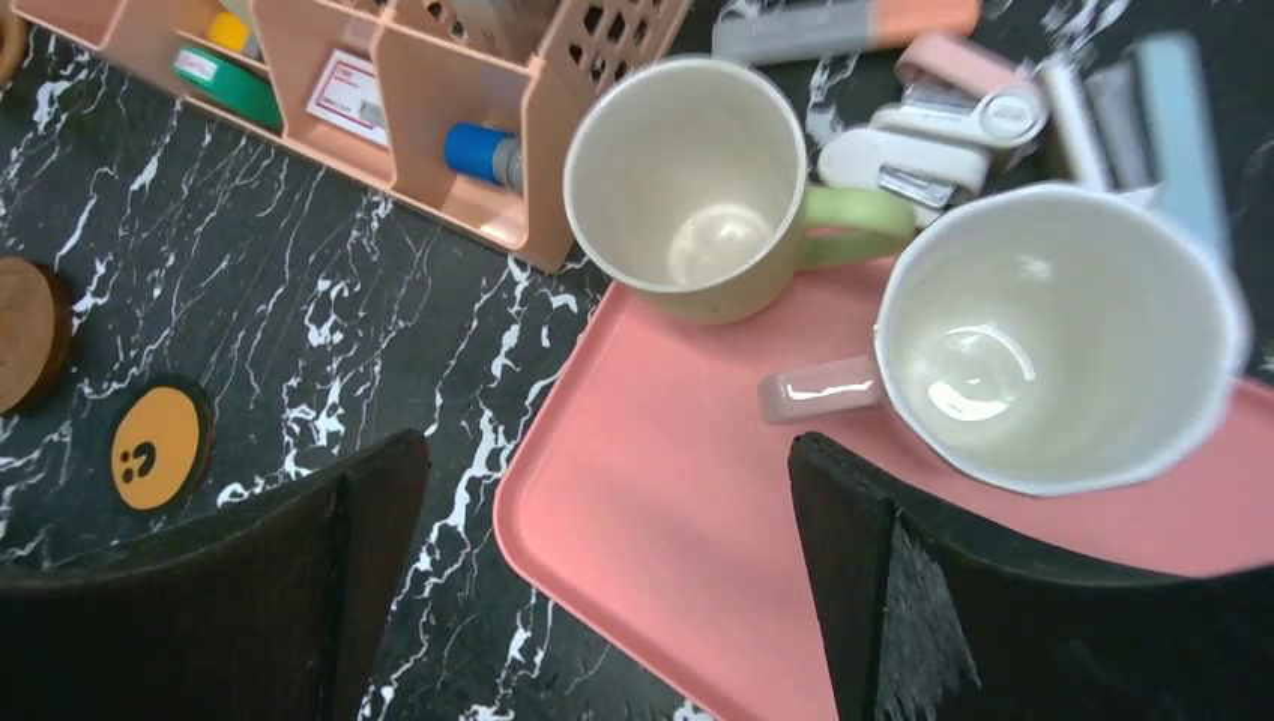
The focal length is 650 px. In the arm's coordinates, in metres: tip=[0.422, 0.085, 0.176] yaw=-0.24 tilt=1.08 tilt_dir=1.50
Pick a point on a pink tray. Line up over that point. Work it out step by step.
Pink tray: pixel (643, 499)
Going straight down, the gripper lands at: (718, 464)
Gap right in the picture ≈ -0.036 m
Gap up in the picture ≈ -0.015 m
Picture right, in the arm's axes = (cos(yaw), sin(yaw)) = (cos(-0.24), sin(-0.24)) = (0.971, -0.238)
Picture up, in the arm's axes = (-sin(yaw), cos(yaw)) = (0.238, 0.971)
Move = gap right × picture right + gap up × picture up = -0.036 × (0.971, -0.238) + (-0.015) × (0.238, 0.971) = (-0.039, -0.006) m
Goal = tip + move = (0.422, 0.085) + (-0.039, -0.006) = (0.383, 0.079) m
Distance to move = √((-0.039)² + (-0.006)²) = 0.039 m
Lined up to begin with (within 0.02 m)? 0.039 ≥ 0.02, so no
